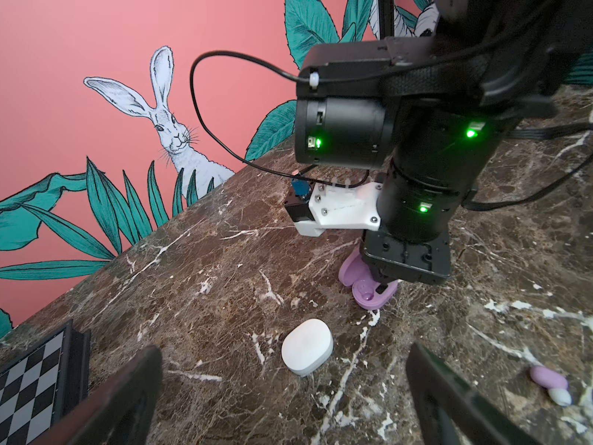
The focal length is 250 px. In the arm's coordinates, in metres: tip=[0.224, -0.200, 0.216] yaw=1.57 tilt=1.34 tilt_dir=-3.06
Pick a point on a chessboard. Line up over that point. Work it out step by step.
Chessboard: at (37, 390)
Going straight down, the gripper lands: below the image
Error right in the image ≈ -0.399 m
Error up in the image ≈ 0.076 m
Image right, in the arm's axes = (cos(yaw), sin(yaw)) = (cos(1.57), sin(1.57)) = (0.001, 1.000)
Image up, in the arm's axes = (-sin(yaw), cos(yaw)) = (-1.000, 0.001)
Move = error right · image right + error up · image up = -0.399 · (0.001, 1.000) + 0.076 · (-1.000, 0.001) = (-0.076, -0.399) m
Goal = tip + move = (0.224, -0.200) + (-0.076, -0.399) = (0.148, -0.599) m
Distance to move = √((-0.076)² + (-0.399)²) = 0.406 m
Already lined up (within 0.02 m)? 0.406 ≥ 0.02, so no
